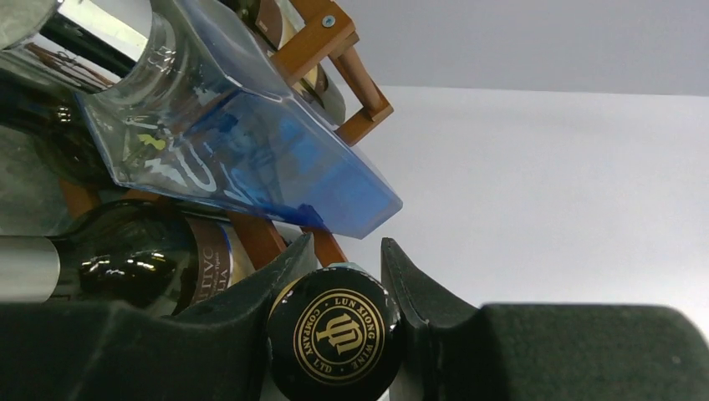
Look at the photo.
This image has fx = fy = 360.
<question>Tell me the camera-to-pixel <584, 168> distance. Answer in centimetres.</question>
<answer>49.4 cm</answer>
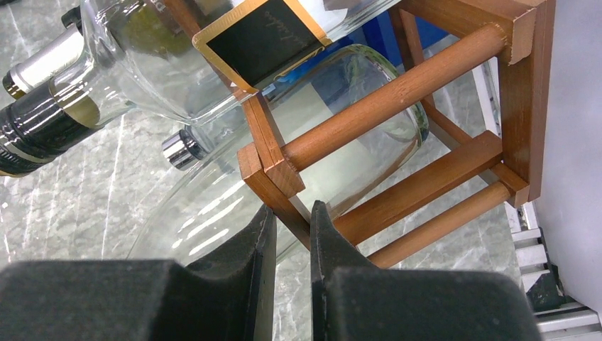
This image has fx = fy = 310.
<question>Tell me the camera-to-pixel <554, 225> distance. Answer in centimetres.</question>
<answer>33.5 cm</answer>
